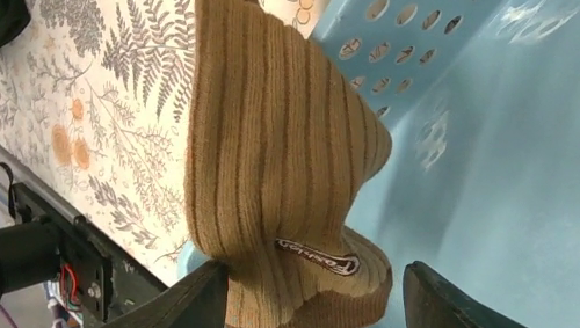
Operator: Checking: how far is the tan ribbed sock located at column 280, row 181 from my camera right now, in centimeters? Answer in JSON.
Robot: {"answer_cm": 13.0}
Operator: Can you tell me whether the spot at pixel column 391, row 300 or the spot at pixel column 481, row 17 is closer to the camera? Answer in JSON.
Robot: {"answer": "spot at pixel column 481, row 17"}
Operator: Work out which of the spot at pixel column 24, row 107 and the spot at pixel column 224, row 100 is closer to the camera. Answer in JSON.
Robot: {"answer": "spot at pixel column 224, row 100"}
